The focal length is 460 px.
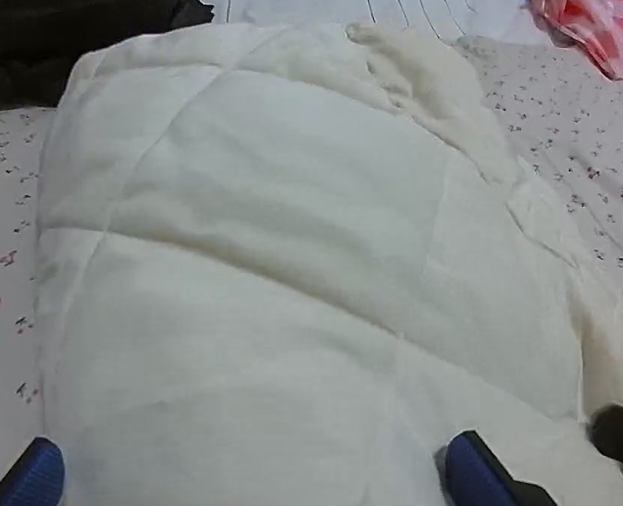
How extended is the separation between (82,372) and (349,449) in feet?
0.246

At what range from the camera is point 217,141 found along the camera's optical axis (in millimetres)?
154

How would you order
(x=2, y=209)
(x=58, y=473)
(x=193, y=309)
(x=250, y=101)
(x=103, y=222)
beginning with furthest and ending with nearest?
(x=2, y=209)
(x=250, y=101)
(x=103, y=222)
(x=193, y=309)
(x=58, y=473)

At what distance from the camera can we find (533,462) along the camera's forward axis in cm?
11.3

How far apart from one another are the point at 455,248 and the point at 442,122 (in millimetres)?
68

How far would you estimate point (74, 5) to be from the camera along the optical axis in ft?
1.329

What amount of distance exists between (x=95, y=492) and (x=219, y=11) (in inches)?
29.53

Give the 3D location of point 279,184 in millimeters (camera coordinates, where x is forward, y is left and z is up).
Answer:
(146, 10, 22)

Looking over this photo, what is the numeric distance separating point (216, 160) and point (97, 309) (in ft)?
0.202

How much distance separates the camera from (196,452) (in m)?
0.095

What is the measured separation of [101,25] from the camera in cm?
44.6

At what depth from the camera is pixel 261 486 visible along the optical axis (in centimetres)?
9.1

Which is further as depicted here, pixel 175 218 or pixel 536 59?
pixel 536 59

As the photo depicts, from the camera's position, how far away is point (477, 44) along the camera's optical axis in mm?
664

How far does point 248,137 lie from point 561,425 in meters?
0.141

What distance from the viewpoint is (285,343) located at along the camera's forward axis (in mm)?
117

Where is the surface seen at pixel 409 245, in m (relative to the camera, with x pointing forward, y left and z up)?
(0.141, -0.030, 0.003)

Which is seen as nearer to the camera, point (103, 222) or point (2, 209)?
point (103, 222)

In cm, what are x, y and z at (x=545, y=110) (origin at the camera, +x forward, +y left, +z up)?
(51.7, -30.0, 18.7)

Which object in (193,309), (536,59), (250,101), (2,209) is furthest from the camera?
(536,59)

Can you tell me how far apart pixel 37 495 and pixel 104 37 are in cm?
52.2

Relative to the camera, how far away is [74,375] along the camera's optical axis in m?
0.113
